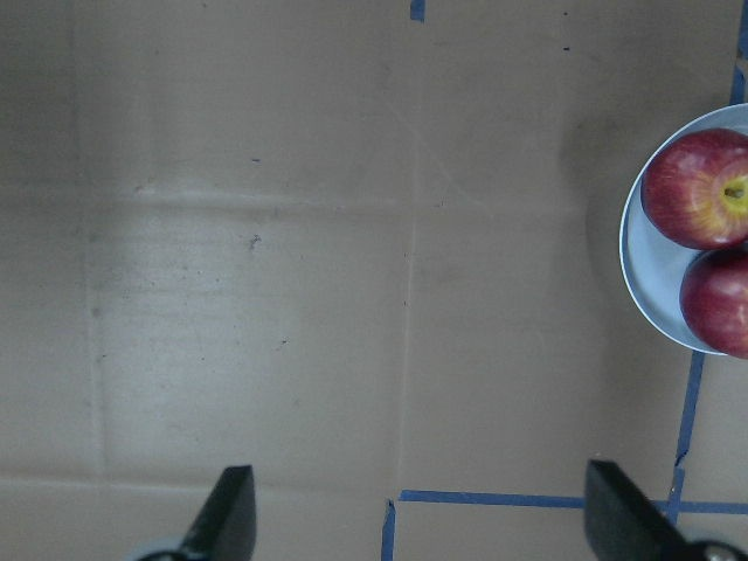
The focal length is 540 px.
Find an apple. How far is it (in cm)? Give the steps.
Pixel: (694, 181)
Opposite edges: (694, 132), (694, 248)
Span in the image = 248 − 132 = 116 px
Actual span ≈ 7.5 cm
Distance = focal length × actual span ÷ span in the image = 540 × 7.5 ÷ 116 = 34.9 cm
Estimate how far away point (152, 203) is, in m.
0.41
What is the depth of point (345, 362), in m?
0.43
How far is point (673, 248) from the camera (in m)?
0.40
